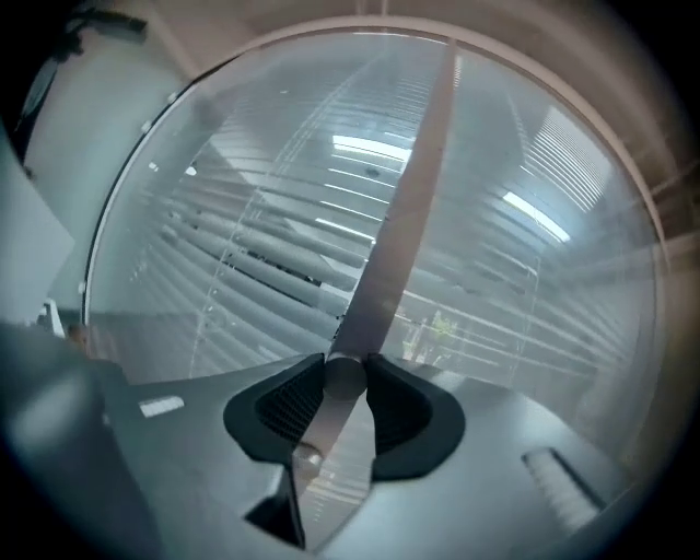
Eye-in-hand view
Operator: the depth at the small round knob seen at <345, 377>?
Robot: Depth: 9.7 cm.
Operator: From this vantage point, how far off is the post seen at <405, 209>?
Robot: Depth: 12.4 cm.
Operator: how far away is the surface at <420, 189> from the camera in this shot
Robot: It's about 12.6 cm away.
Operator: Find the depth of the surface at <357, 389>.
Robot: Roughly 9.6 cm from the viewpoint.
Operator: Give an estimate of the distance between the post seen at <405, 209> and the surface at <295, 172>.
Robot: 14.3 cm
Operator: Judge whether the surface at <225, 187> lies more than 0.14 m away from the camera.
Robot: yep
